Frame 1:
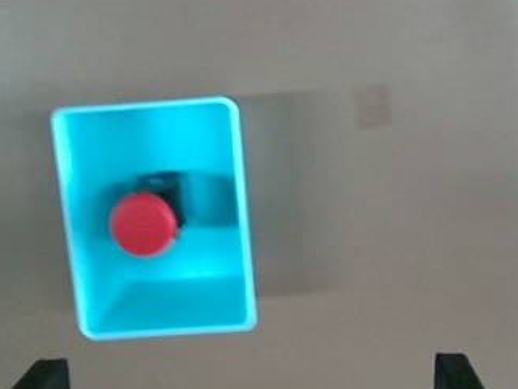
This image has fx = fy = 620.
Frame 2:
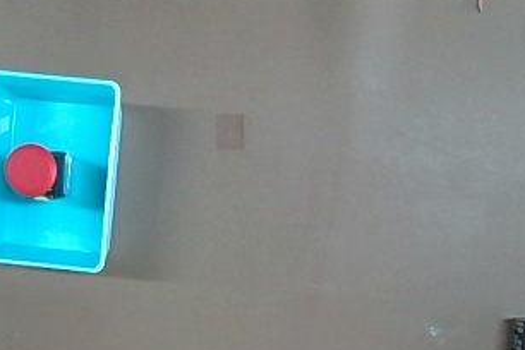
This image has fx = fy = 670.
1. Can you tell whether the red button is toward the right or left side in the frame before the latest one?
left
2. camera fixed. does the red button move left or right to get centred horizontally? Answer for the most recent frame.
right
